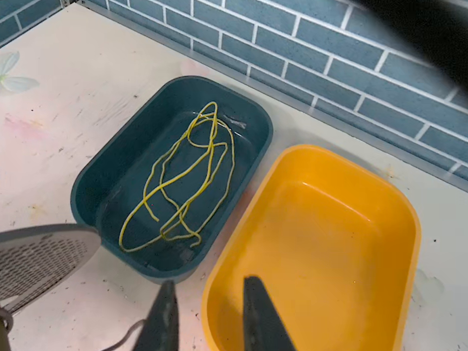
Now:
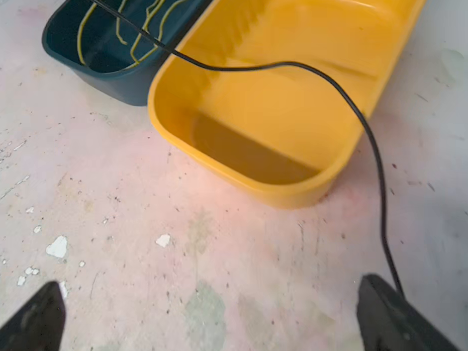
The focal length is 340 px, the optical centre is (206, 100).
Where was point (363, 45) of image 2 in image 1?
[357, 252]
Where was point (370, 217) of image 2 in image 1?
out of view
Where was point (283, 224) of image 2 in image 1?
out of view
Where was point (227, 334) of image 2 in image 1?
out of view
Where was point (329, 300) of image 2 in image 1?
out of view
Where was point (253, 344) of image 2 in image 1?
out of view
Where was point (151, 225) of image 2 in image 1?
out of view
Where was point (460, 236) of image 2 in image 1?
out of view
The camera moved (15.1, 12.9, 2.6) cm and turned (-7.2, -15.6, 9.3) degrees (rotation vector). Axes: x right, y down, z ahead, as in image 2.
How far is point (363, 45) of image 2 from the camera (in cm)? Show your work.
Match in image 1: (357, 252)
Lens distortion: small, but non-square pixels can throw off triangulation
Depth ≈ 32.5 cm
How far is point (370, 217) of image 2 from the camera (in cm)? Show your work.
Match in image 1: out of view, so can't triangulate
Depth ≈ 24.7 cm
